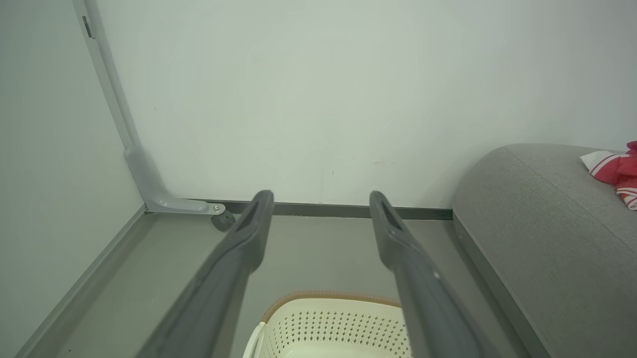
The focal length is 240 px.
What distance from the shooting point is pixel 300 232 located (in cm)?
73.6

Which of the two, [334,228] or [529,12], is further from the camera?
[334,228]

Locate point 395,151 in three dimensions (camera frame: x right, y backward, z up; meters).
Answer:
(0.209, -0.672, 0.101)

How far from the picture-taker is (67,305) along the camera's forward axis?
0.424 metres

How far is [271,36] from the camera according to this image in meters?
0.499

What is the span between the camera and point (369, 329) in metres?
0.471

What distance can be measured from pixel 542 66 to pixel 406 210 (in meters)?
0.503

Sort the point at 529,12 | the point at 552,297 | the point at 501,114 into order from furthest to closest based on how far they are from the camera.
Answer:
the point at 501,114 → the point at 529,12 → the point at 552,297

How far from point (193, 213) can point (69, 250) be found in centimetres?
27.5

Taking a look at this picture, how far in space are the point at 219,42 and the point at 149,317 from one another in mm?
606

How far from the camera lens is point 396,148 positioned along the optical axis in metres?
0.667

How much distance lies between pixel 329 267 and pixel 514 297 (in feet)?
1.367

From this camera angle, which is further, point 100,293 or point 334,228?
point 334,228

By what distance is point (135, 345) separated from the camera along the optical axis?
44.8 centimetres

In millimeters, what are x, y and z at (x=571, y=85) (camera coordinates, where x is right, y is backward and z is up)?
(630, -573, 260)

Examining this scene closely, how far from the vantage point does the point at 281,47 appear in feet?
1.677

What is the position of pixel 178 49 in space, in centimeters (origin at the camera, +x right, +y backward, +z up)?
(-30.4, -50.2, 29.7)

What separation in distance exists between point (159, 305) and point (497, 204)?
0.806m

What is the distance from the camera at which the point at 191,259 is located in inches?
24.47

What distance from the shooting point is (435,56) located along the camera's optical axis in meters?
0.532

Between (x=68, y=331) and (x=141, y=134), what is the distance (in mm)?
458

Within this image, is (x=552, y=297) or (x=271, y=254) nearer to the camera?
(x=552, y=297)

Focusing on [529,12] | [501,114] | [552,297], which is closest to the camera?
[552,297]
